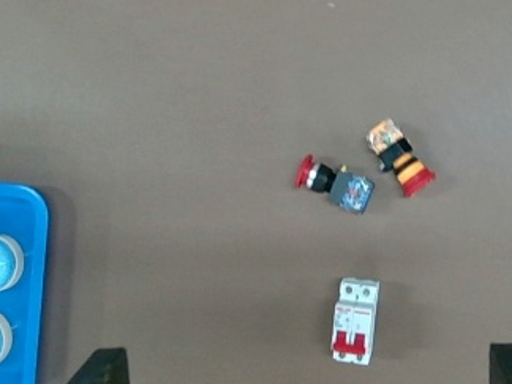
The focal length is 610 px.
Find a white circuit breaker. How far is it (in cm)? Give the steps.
Pixel: (357, 293)
Edge pixels: (350, 362), (358, 280)
Apparent size = √((358 - 350)² + (362 - 280)²) = 82 px
Physical size ≈ 7.6 cm
Depth = focal length · physical size / apparent size = 610 · 7.6 / 82 = 56.5 cm
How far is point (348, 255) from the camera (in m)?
0.644
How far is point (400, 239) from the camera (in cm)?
63.8
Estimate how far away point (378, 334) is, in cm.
63.6
